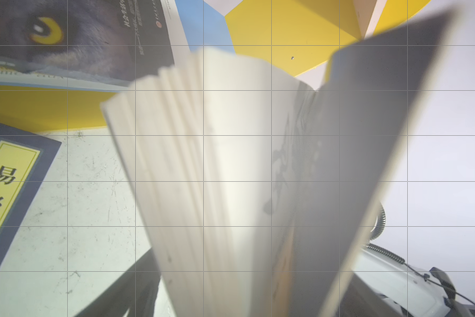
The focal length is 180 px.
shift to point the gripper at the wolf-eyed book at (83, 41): Left 11.1 cm / up 9.9 cm.
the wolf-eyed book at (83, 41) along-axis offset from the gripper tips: 8.9 cm.
